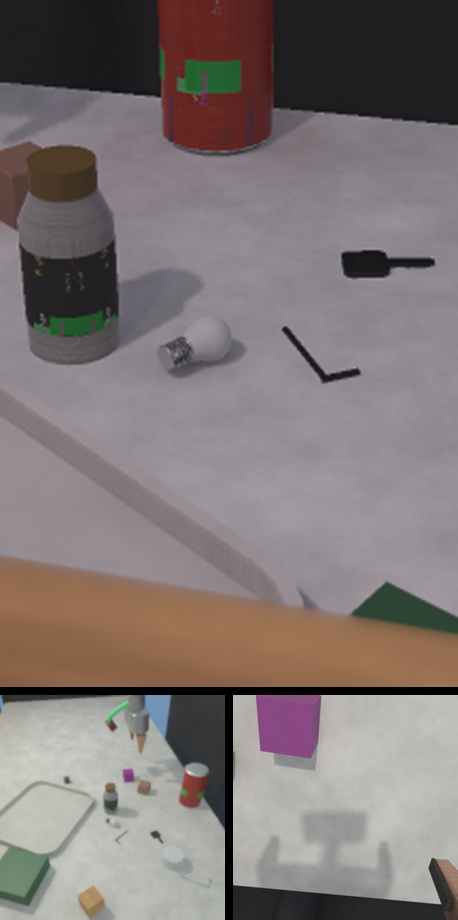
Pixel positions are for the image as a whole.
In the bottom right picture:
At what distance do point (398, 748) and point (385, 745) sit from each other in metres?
0.01

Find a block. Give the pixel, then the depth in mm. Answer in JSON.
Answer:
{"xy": [289, 723], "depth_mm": 137}

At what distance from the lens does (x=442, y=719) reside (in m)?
0.16

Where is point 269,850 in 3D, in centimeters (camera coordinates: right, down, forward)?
(-8.4, 4.8, 24.9)

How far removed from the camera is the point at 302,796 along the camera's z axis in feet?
0.68

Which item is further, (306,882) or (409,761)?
(306,882)

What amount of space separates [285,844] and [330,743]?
122 millimetres

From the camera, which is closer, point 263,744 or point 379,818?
point 263,744

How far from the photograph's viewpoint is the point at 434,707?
15.8 centimetres

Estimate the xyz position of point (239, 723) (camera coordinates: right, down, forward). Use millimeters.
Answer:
(-80, -63, 171)

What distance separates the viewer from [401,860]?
9.75 inches

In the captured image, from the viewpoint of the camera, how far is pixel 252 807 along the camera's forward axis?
216mm

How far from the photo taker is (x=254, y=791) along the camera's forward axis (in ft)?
0.67

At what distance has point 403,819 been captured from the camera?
8.48 inches

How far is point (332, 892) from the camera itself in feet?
0.94

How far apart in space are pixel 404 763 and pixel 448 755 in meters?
0.03
